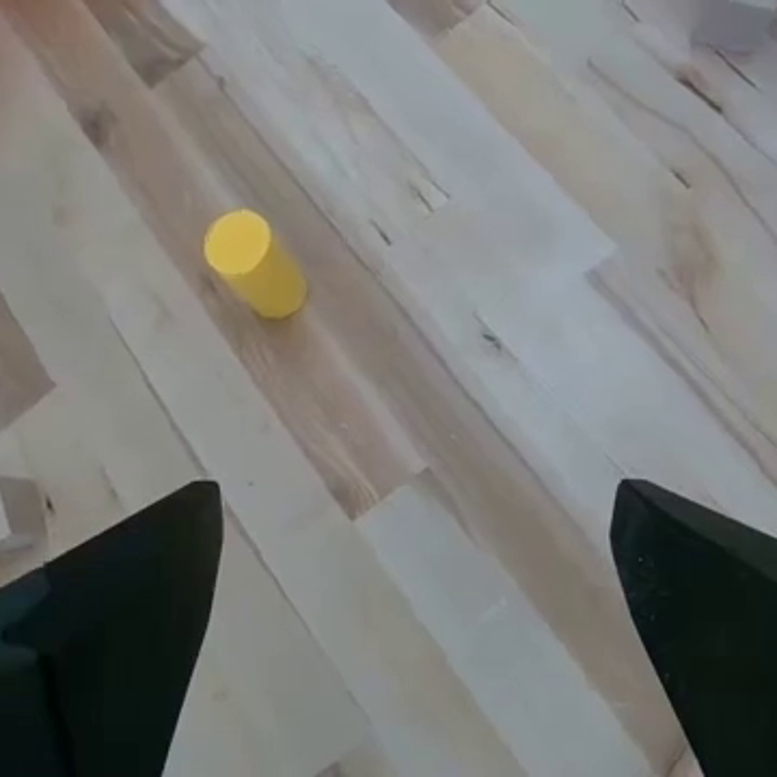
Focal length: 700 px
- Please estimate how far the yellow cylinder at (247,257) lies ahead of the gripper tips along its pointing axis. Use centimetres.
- roughly 19.7 centimetres
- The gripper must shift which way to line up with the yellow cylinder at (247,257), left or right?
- left
